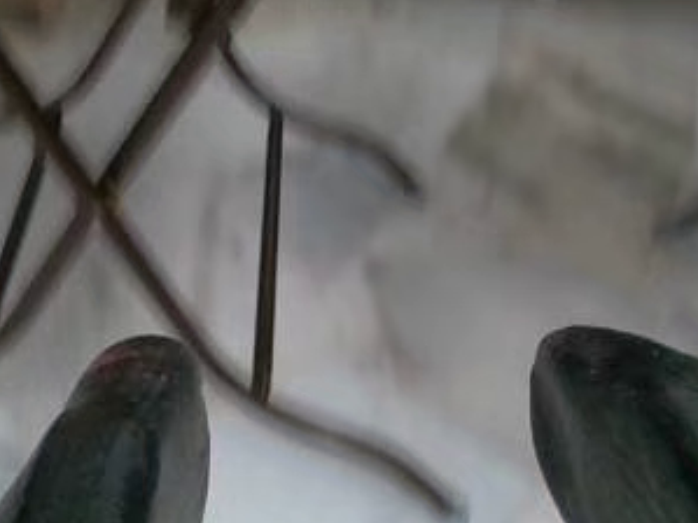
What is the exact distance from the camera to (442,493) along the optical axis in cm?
86.8

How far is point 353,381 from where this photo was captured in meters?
0.993

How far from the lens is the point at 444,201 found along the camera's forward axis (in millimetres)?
1232

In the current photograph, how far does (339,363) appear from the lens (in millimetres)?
1009

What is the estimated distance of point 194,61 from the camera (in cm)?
62.4

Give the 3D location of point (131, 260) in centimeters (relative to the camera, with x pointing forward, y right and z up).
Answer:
(70.0, -16.5, 0.1)

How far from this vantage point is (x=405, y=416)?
0.970 meters

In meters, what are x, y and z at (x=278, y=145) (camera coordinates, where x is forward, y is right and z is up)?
(1.074, -0.082, 0.131)

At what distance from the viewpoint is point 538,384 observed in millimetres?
106

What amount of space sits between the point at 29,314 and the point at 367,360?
0.390 meters

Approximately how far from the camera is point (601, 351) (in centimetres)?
9.3

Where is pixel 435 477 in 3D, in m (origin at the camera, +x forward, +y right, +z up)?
(0.924, 0.082, -0.212)

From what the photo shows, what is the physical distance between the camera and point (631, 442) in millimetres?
78
